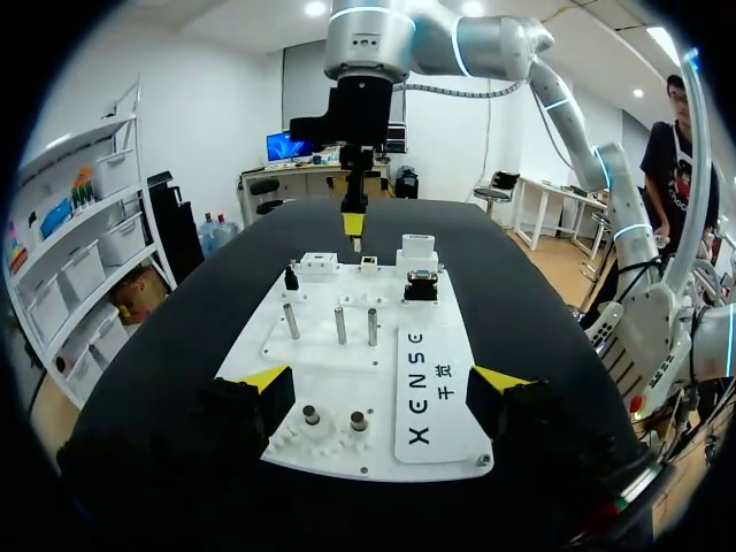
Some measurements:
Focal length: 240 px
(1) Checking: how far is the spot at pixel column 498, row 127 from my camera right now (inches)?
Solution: Roughly 92.0in.
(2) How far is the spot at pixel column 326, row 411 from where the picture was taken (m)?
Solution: Maybe 0.168m.
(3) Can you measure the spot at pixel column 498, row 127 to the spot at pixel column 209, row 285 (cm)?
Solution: It's about 332.2cm.
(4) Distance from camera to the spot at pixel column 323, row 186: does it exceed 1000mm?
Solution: Yes.
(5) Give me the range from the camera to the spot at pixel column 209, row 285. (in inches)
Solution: Close to 13.3in.
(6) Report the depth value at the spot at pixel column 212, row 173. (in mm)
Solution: The camera is 1769mm from the spot at pixel column 212, row 173.
